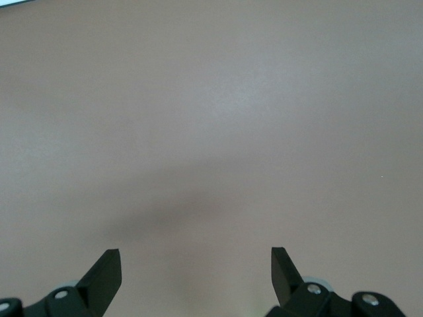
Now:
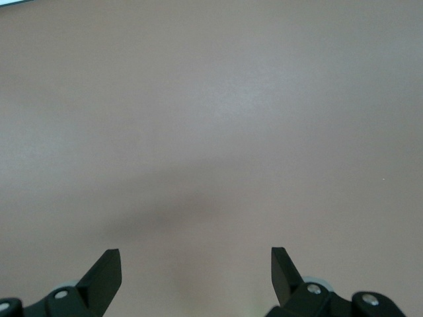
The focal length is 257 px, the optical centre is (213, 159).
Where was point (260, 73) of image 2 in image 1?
[257, 72]
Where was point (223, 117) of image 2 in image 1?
[220, 117]
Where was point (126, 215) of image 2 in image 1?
[124, 216]
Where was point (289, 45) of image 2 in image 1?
[285, 44]
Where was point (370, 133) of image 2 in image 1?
[369, 130]
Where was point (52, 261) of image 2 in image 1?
[52, 263]
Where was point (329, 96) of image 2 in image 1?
[327, 94]
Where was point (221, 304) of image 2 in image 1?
[220, 304]
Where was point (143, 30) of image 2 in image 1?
[138, 31]
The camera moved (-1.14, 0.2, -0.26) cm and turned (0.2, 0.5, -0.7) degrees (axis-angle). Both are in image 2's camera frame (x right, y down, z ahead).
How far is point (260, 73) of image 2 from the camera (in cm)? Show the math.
Same point in image 1: (257, 72)
Lens distortion: small
With the camera's turn undone = (257, 72) rotated by (-0.2, -0.5, 0.7) degrees = (256, 74)
Shift in x = 256 - 260 = -4 px, too small to triangulate
Depth by eye: about 60.1 cm
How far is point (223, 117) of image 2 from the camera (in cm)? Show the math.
Same point in image 1: (220, 117)
Lens distortion: small
With the camera's turn undone = (220, 117) rotated by (-0.2, -0.5, 0.7) degrees = (218, 118)
Shift in x = 218 - 223 = -5 px, too small to triangulate
Depth by eye: about 61.4 cm
